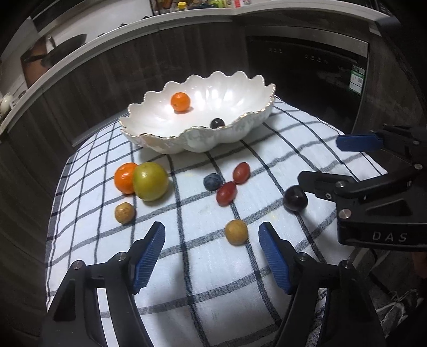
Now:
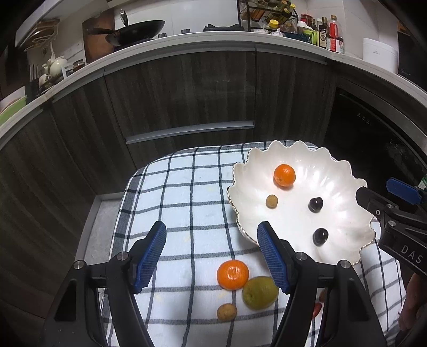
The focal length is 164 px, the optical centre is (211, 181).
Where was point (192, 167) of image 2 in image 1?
[112, 130]
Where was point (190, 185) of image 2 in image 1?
[109, 140]
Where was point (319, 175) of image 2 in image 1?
[217, 92]
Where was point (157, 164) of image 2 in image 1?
[88, 139]
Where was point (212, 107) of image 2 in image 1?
[133, 89]
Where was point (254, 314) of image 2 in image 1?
[154, 209]
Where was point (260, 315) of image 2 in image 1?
[161, 209]
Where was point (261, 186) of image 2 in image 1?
[162, 117]
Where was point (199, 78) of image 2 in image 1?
[116, 68]
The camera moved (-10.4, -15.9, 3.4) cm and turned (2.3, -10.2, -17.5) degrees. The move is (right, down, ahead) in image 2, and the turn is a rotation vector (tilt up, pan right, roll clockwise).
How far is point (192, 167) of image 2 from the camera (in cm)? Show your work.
In image 1: (112, 130)
Lens distortion: too large to triangulate
Estimated depth ≈ 39.1 cm
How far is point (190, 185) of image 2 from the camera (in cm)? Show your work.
In image 1: (109, 140)
Lens distortion: too large to triangulate
Estimated depth ≈ 35.2 cm
